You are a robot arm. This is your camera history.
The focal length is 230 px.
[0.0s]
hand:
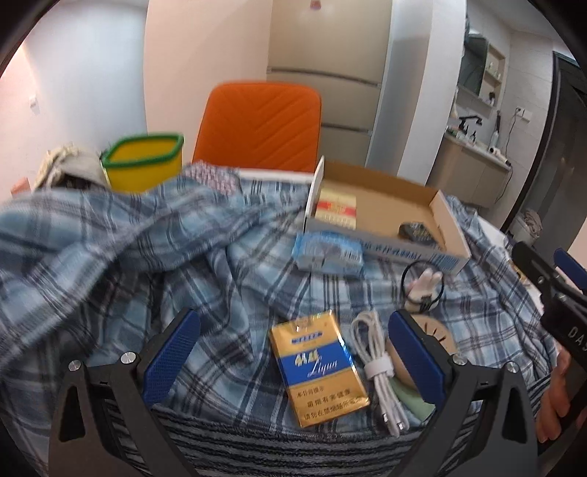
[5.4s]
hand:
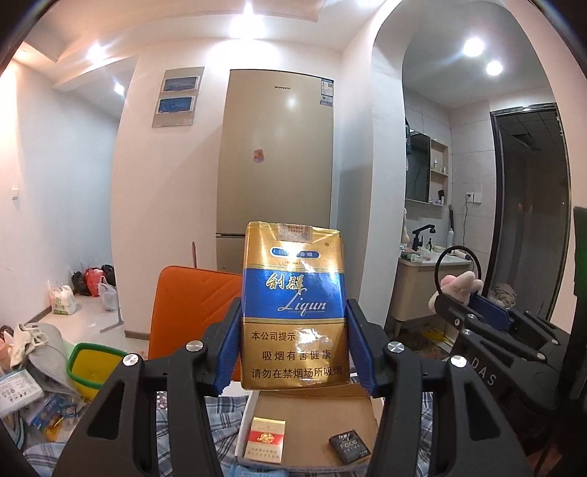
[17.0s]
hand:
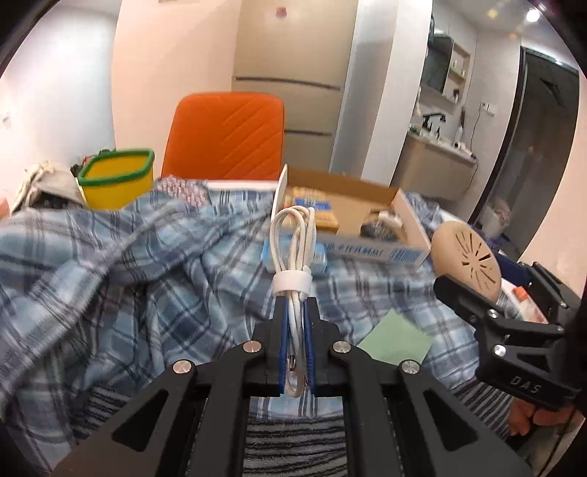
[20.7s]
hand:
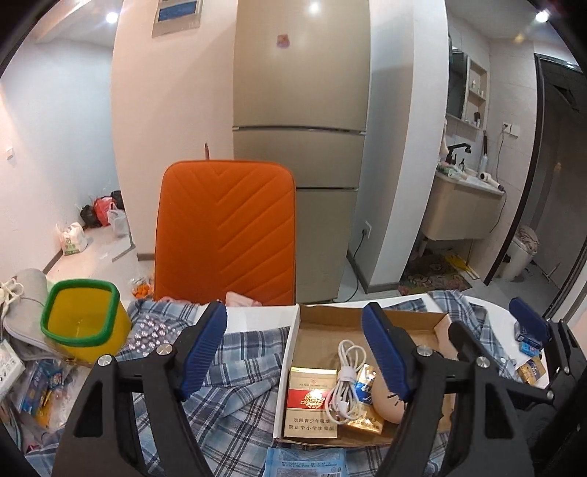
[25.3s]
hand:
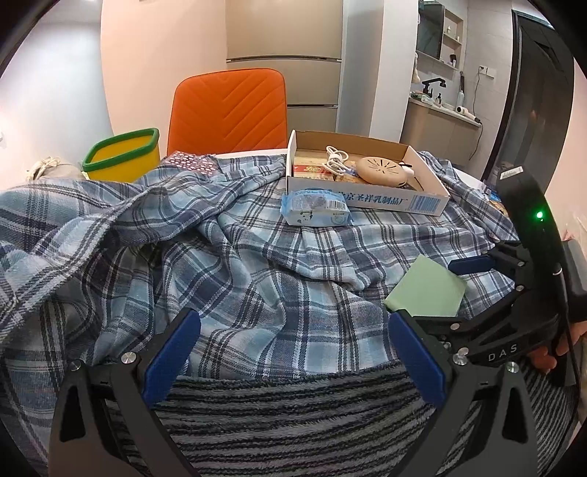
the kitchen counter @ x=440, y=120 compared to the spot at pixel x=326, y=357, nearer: The spot at pixel x=326, y=357
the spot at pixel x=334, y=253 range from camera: 226 mm
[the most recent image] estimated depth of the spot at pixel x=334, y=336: 166 mm
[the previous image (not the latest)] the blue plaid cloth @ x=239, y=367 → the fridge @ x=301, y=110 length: 797 mm
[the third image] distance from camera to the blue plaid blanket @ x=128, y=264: 162 mm
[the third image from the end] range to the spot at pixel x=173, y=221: 261 mm
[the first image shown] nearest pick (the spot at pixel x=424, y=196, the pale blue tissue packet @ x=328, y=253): The pale blue tissue packet @ x=328, y=253
